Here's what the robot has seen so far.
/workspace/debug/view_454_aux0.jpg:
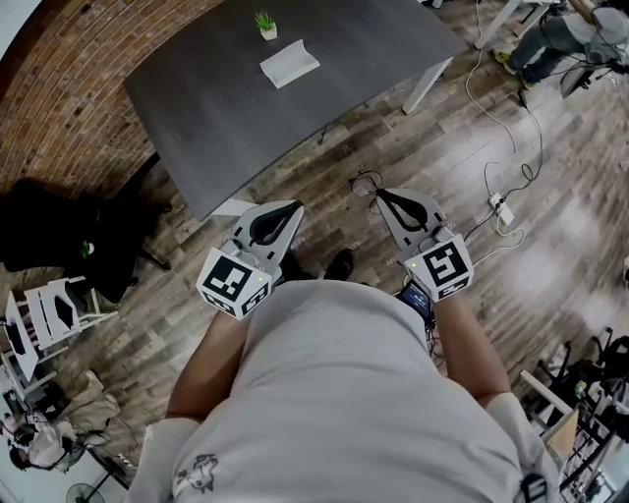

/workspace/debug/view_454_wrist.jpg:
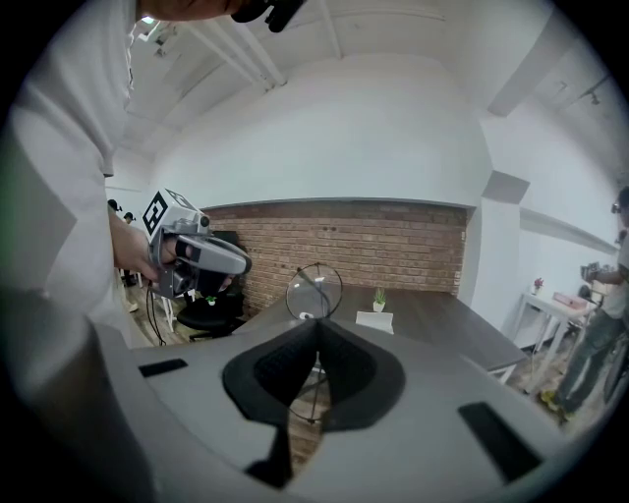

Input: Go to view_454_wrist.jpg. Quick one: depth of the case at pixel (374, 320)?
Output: 24.0 inches
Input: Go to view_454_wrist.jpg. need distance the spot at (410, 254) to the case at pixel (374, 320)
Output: 25.4 inches
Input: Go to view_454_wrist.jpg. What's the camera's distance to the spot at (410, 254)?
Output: 39.4 inches
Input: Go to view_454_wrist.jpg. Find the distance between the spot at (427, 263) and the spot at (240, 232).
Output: 69.7 inches
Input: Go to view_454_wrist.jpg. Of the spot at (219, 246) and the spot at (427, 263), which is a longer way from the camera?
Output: the spot at (427, 263)
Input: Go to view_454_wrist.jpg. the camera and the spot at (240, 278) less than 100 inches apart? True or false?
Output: true
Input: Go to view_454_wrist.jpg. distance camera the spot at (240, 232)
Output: 59.4 inches
